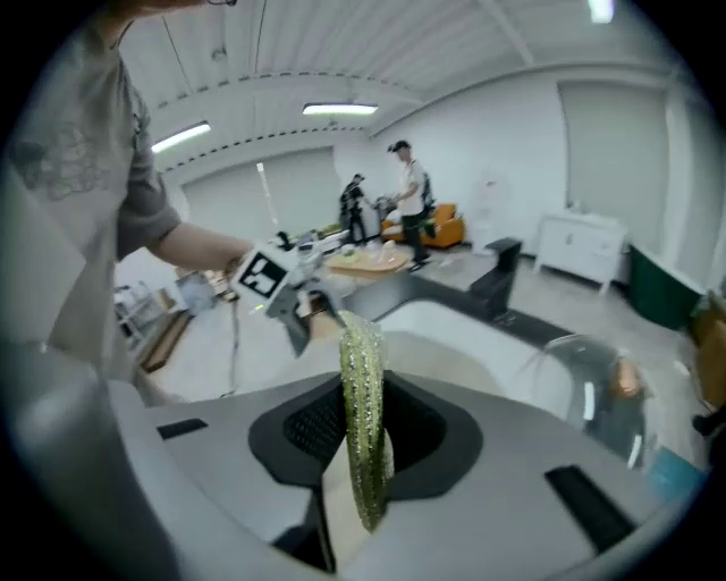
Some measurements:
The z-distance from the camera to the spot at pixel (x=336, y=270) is 76.6 in.
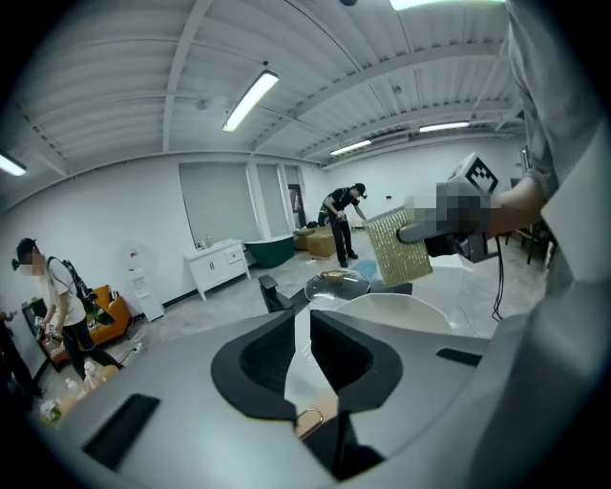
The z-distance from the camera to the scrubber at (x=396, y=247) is 8.3 in.
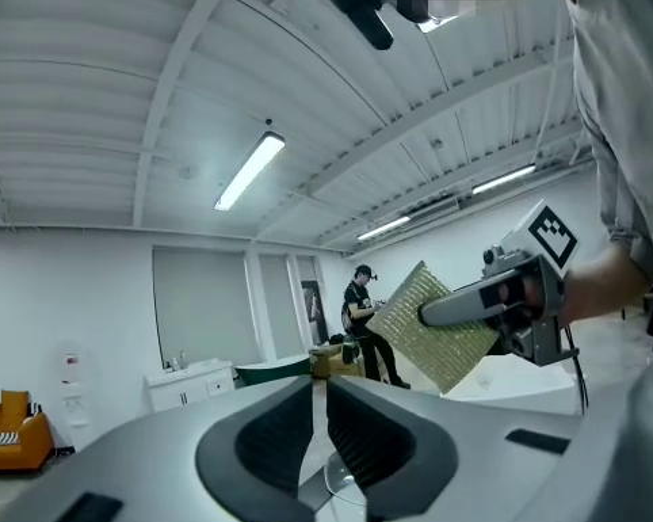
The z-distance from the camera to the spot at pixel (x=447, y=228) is 179.2 in.
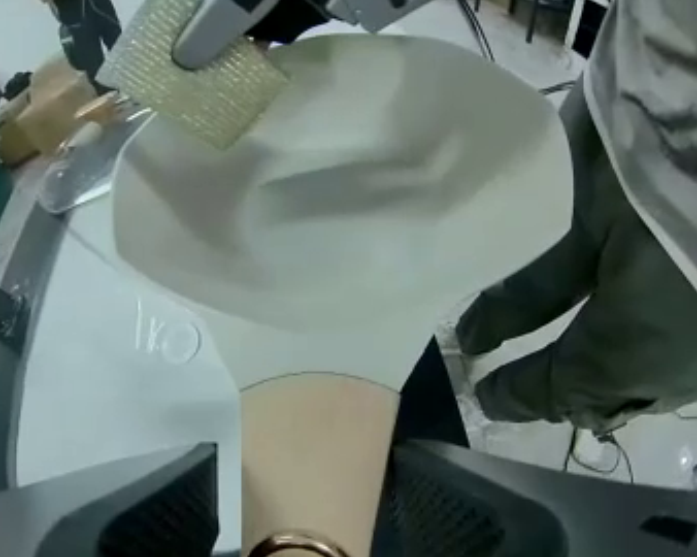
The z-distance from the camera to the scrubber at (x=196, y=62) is 6.8 in.
